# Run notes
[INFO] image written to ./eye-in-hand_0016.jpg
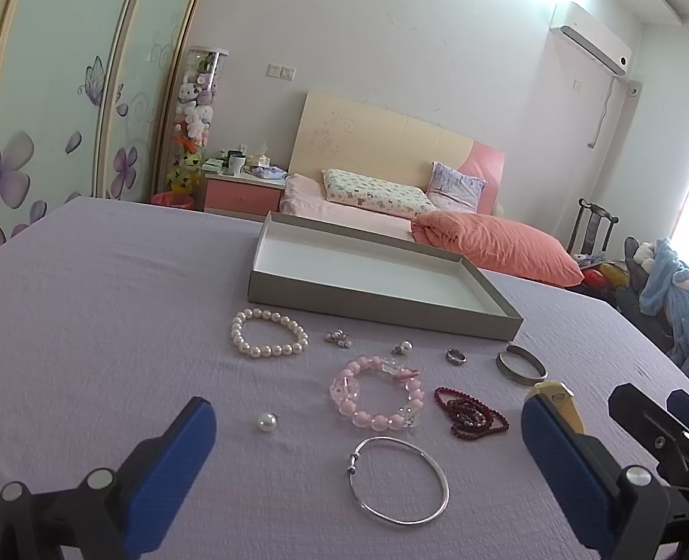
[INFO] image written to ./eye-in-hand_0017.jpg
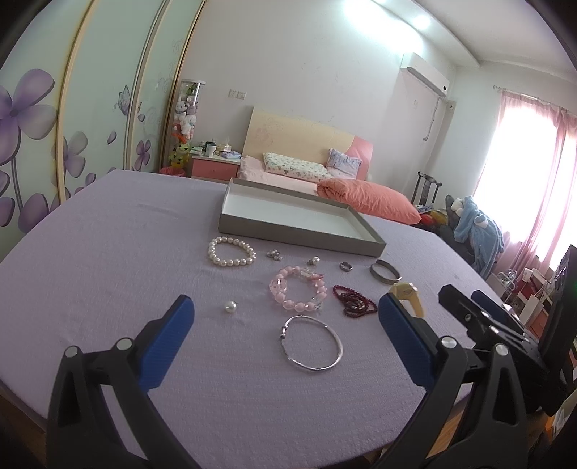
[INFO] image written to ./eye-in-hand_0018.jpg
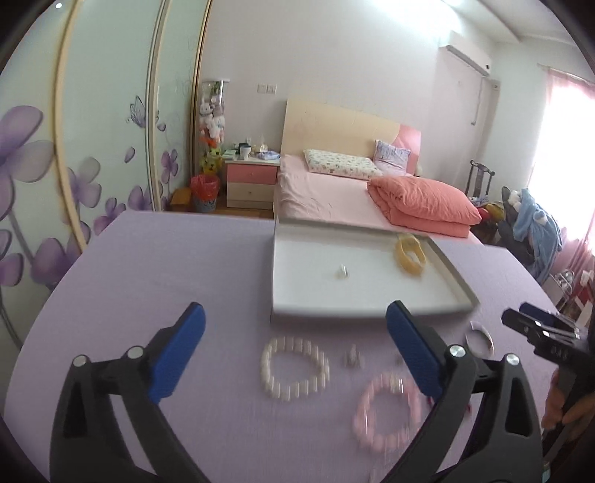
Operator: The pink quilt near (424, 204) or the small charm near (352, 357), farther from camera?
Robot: pink quilt
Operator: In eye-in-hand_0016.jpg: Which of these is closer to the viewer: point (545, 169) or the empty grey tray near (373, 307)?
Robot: empty grey tray near (373, 307)
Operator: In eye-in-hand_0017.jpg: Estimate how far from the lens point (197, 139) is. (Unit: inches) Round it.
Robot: 80
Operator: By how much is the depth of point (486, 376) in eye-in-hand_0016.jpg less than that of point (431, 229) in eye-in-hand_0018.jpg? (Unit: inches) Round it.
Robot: 34
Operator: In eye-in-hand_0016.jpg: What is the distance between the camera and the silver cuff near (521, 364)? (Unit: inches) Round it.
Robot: 15
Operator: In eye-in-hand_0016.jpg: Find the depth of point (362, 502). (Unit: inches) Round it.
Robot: 8
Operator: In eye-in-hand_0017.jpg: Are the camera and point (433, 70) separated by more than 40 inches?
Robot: yes
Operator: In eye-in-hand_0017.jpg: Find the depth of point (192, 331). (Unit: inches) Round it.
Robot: 7
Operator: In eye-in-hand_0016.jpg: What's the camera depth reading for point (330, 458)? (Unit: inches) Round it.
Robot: 9
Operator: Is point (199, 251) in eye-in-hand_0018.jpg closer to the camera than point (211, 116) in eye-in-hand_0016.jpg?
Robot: yes
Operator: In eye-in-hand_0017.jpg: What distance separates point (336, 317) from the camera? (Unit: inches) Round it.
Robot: 10
